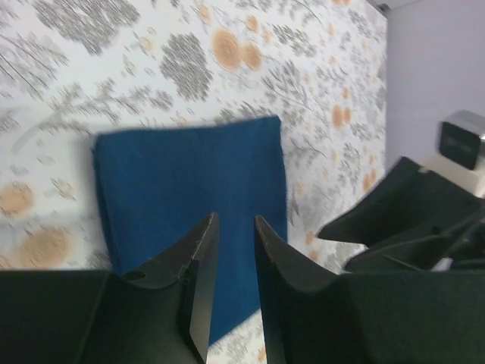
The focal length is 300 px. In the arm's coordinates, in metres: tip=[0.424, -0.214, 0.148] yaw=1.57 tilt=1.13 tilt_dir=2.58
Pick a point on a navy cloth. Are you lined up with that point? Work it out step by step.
Navy cloth: pixel (162, 178)
Going straight down, the gripper lands at: (128, 208)
Gap right in the image ≈ 0.033 m
Gap up in the image ≈ 0.022 m
Image right, in the arm's axes = (cos(yaw), sin(yaw)) = (cos(1.57), sin(1.57)) = (0.001, 1.000)
Image up, in the arm's axes = (-sin(yaw), cos(yaw)) = (-1.000, 0.001)
Move = gap right · image right + gap up · image up = 0.033 · (0.001, 1.000) + 0.022 · (-1.000, 0.001) = (-0.022, 0.033) m
New position = tip + move = (0.424, -0.214) + (-0.022, 0.033) = (0.402, -0.181) m
Length of the move = √((-0.022)² + 0.033²) = 0.040 m
Lined up (within 0.02 m)? 0.040 ≥ 0.02, so no
